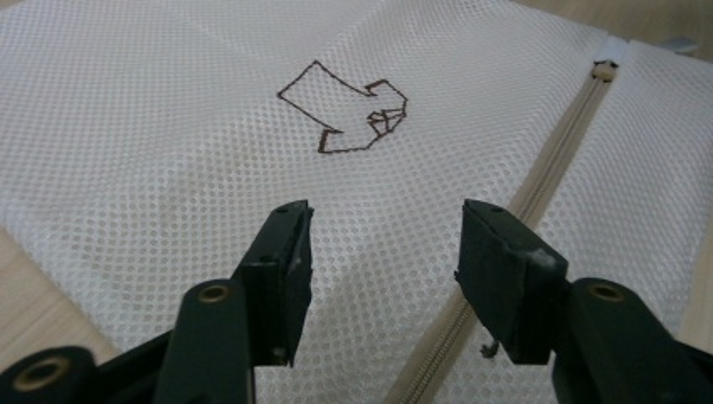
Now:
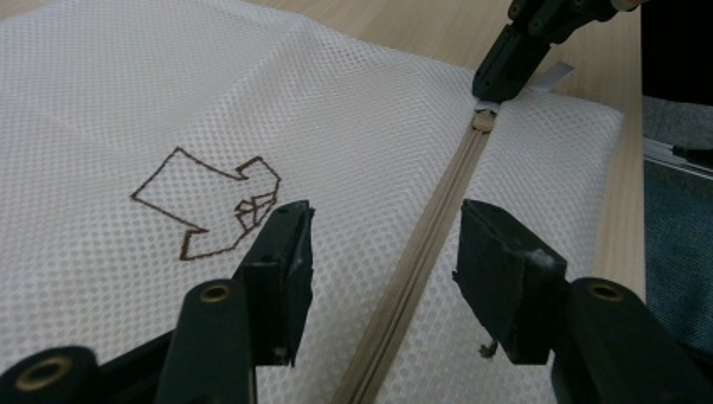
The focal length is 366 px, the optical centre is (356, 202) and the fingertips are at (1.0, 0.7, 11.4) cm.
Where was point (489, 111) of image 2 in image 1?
[610, 63]
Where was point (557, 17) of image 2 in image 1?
out of view
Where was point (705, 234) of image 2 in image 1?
out of view
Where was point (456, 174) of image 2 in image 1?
[575, 116]
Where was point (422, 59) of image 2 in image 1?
[541, 13]
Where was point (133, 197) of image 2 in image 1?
[279, 95]
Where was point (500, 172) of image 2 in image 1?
[621, 118]
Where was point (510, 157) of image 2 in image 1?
[631, 105]
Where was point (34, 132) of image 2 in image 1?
[188, 38]
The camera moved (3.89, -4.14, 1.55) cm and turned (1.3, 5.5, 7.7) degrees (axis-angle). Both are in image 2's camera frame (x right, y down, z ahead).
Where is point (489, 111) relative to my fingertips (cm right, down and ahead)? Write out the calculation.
Same point in image 1: (610, 63)
Lens distortion: small
Without the rotation = (610, 63) rotated by (-1.3, -5.5, -7.7) degrees = (541, 52)
Shift in y = 52 - 111 = -59 px
Pixels from centre = 52 - 202 = -150 px
Depth = (focal length * move down - pixels from centre * move ahead) / shift = (366 * (-4.14) - (-150) * 1.55) / (-59) = (-1515.24 - (-232.5)) / (-59) = -1282.74 / (-59) = 21.7 cm
Right of the camera = (x - centre x) * depth / focal length = (489 - 356) * 21.7 / 366 = 7.9 cm
Down from the camera = (y - centre y) * depth / focal length = (111 - 202) * 21.7 / 366 = -5.4 cm
Offset = (right, down, depth) - fingertips = (7.9, -5.4, 21.7) - (1.0, 0.7, 11.4) = (6.9, -6.1, 10.3) cm
Is that point where the fingertips would close? no
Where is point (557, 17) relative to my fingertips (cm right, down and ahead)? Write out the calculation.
Same point in image 1: out of view, so can't triangulate
Depth ~ 17.8 cm
Right of the camera ~ 9.9 cm
Down from the camera ~ -9.1 cm
Offset = (right, down, depth) - fingertips = (9.9, -9.1, 17.8) - (1.0, 0.7, 11.4) = (8.9, -9.8, 6.4) cm
Is that point where the fingertips would close? no
